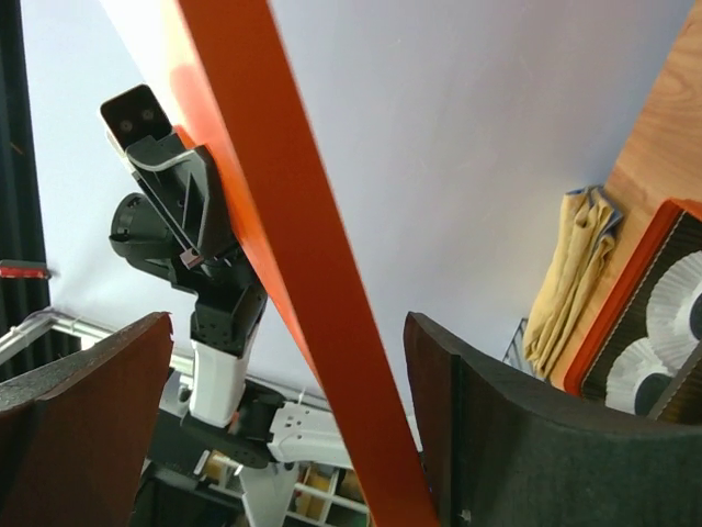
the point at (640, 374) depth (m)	0.432
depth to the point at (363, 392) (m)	0.101
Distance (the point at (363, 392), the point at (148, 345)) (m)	0.061
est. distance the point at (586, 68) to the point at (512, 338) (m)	0.431
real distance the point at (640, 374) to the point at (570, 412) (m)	0.423
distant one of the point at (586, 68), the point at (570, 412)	point at (586, 68)
